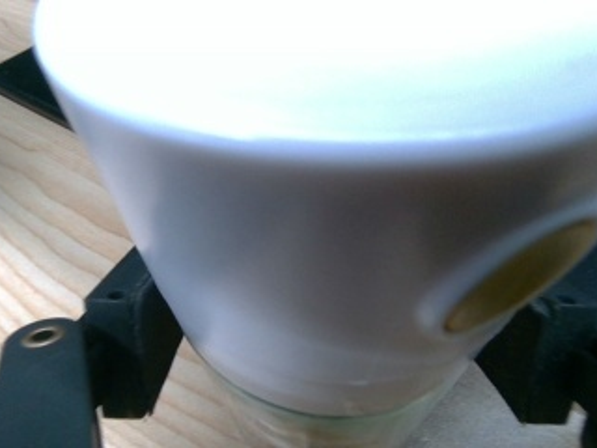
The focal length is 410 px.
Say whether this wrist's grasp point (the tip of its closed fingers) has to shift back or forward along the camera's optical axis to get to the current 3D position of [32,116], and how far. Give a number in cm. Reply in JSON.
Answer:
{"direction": "forward", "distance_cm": 11.8}

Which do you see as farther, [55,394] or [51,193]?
[51,193]

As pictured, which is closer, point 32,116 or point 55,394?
point 55,394

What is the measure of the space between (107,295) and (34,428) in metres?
0.026

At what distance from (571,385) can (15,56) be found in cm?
32.7

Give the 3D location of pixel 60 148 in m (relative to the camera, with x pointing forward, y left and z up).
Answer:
(0.212, 0.128, 0.041)

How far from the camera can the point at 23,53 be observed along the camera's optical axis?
10.19 inches

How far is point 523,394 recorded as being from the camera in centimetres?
7.6

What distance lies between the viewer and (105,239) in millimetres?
172

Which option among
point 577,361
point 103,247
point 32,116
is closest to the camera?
point 577,361

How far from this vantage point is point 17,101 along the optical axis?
0.236 metres

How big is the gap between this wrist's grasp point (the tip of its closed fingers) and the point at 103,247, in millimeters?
104

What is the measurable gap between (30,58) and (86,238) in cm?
16.3

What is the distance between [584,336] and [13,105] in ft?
0.964

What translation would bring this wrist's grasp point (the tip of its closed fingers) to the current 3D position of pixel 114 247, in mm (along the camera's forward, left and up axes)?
(57, 83, -3)

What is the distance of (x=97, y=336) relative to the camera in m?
0.070

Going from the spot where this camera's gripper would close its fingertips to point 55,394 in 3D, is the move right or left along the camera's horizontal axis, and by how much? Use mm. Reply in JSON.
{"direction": "left", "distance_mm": 36}

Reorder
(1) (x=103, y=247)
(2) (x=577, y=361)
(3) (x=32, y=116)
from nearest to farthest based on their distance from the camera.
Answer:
(2) (x=577, y=361) → (1) (x=103, y=247) → (3) (x=32, y=116)

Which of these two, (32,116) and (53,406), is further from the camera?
(32,116)

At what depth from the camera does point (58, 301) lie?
15.3cm

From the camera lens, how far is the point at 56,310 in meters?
0.150

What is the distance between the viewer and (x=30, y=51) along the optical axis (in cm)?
26.0

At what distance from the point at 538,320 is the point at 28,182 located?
0.219 metres

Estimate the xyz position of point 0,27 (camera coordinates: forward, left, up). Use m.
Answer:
(0.309, 0.236, 0.156)

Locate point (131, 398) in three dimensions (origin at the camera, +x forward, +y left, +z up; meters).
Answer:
(0.073, 0.031, -0.032)

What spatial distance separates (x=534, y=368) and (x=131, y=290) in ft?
0.240

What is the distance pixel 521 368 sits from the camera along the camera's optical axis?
76 mm
